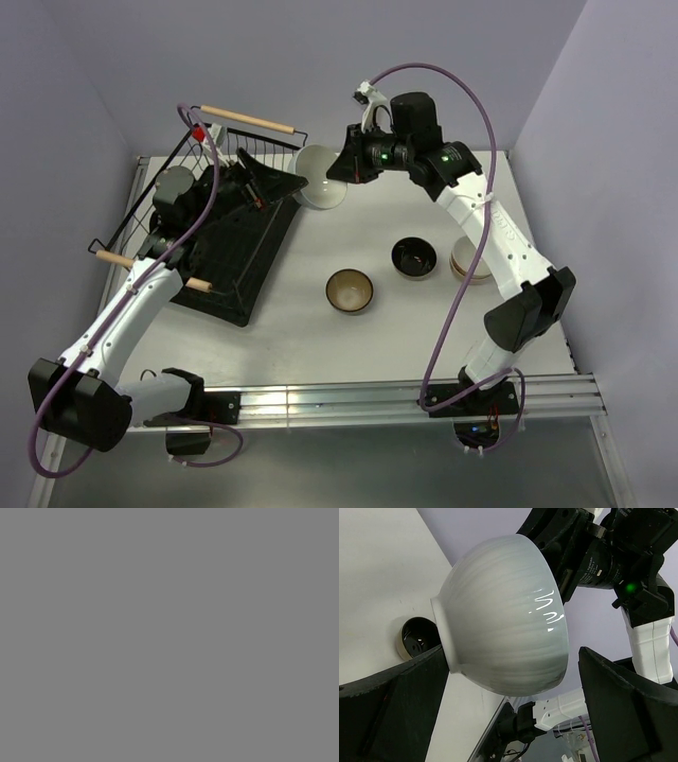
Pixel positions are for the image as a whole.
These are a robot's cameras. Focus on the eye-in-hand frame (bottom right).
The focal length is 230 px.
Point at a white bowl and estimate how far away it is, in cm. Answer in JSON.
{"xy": [501, 622], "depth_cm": 11.8}
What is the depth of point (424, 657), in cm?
11.3
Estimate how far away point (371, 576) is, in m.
0.52
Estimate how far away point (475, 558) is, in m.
0.13
